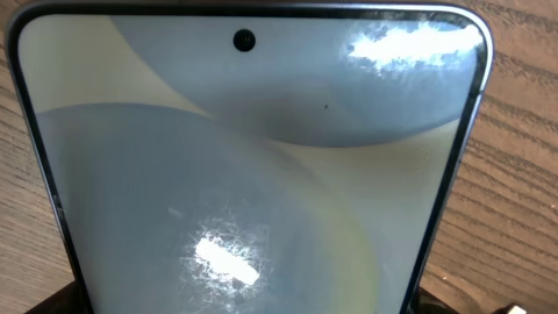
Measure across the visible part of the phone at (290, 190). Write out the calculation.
Actual size: about 7.5 cm
Edges: (48, 187), (448, 192)
Size in pixels = sqrt((448 - 48)^2 + (192 - 187)^2) = 400 px
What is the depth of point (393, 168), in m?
0.067
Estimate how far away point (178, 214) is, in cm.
7.4
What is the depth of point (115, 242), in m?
0.077
